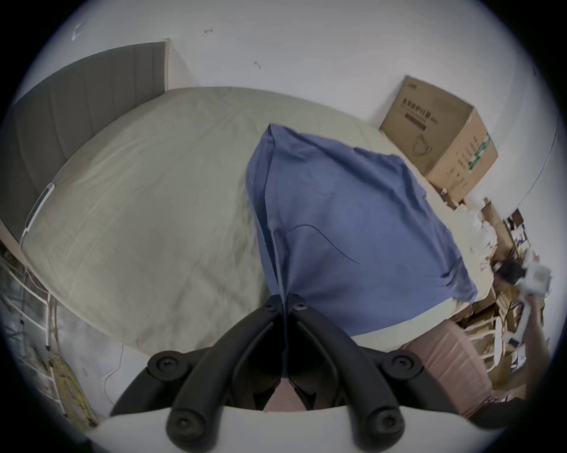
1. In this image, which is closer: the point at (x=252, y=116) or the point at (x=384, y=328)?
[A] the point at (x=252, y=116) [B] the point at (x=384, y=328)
[B] the point at (x=384, y=328)
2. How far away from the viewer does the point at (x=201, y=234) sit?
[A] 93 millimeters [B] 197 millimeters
[B] 197 millimeters
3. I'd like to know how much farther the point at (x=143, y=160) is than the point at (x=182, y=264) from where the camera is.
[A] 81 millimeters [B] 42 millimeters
[A] 81 millimeters
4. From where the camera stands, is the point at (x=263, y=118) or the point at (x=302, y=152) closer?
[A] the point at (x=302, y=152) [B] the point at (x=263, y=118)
[A] the point at (x=302, y=152)
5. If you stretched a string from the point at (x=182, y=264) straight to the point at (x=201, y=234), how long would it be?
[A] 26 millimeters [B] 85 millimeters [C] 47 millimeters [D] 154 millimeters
[C] 47 millimeters
